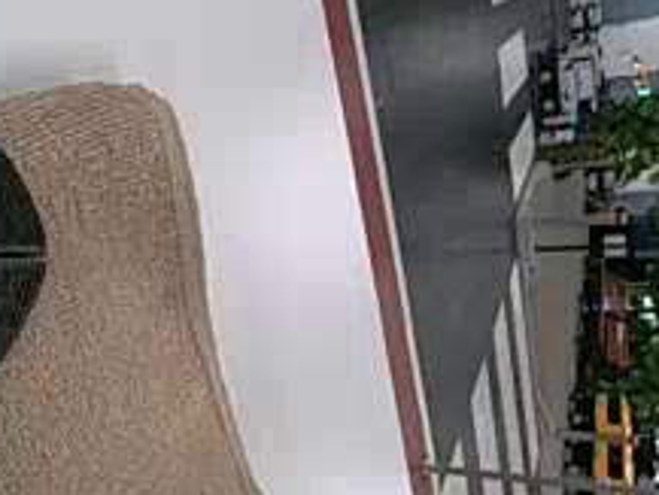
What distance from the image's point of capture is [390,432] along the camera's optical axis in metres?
0.504

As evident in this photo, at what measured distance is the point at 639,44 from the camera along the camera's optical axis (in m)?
12.917

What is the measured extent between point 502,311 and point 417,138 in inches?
97.98

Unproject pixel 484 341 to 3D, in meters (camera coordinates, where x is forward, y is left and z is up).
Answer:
(5.022, -1.133, -0.702)

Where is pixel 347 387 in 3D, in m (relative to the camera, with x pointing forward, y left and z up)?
(0.434, -0.011, -0.092)

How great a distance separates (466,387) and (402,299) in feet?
4.617

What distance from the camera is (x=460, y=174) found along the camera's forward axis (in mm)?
4560

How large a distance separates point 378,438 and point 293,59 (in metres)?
0.273

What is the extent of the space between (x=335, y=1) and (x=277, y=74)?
2.505 metres

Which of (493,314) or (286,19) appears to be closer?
(286,19)

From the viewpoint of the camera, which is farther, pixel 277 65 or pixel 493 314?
pixel 493 314

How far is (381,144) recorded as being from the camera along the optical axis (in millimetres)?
3129

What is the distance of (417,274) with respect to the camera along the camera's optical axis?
362.7 centimetres

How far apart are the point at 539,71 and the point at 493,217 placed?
162.18 inches

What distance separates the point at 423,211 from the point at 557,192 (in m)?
5.439

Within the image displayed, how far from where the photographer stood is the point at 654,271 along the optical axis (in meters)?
12.068

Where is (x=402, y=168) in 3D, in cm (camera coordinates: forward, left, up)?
(341.9, -36.0, 40.2)

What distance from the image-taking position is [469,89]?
493.1cm

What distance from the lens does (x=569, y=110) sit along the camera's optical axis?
28.936ft

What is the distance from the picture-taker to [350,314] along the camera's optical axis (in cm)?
44.3
